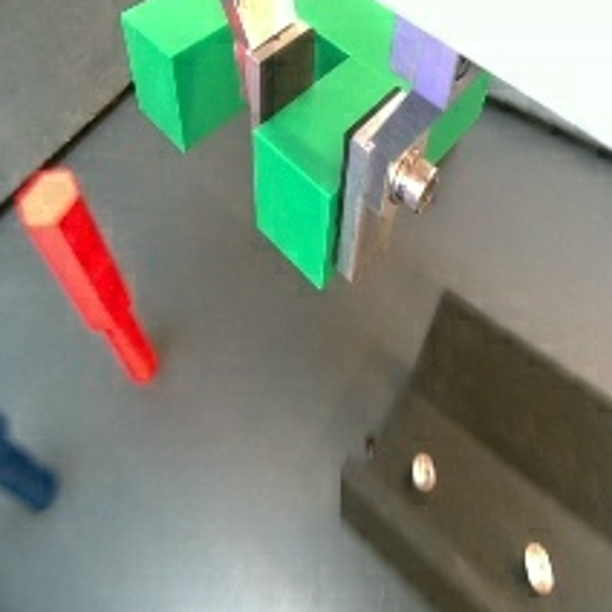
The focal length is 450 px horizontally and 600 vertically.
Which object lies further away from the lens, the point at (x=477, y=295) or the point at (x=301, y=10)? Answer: The point at (x=477, y=295)
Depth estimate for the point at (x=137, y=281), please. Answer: 0.270 metres
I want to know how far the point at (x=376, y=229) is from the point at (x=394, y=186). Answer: 0.021 metres
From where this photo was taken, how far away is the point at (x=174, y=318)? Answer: 0.257 metres
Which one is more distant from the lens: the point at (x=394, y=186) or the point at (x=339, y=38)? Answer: The point at (x=339, y=38)
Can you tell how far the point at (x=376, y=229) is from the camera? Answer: 0.137 metres
